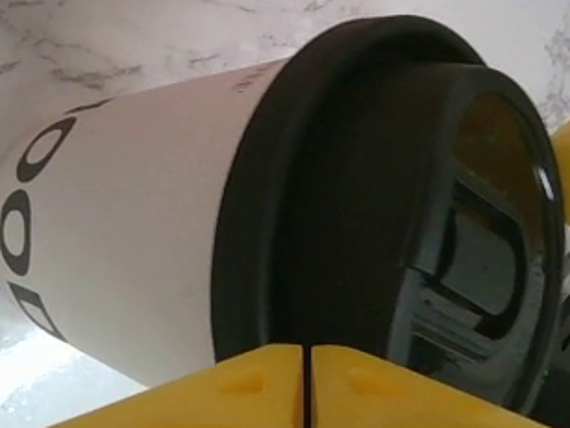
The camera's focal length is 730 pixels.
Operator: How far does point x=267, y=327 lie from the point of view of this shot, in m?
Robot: 0.103 m
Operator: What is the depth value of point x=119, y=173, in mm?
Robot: 138 mm
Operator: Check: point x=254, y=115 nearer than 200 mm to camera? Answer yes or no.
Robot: yes
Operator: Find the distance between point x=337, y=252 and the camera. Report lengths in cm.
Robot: 10.4 cm
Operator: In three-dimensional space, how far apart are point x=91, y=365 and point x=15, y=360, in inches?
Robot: 0.9 in
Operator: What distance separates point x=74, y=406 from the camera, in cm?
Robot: 20.9 cm
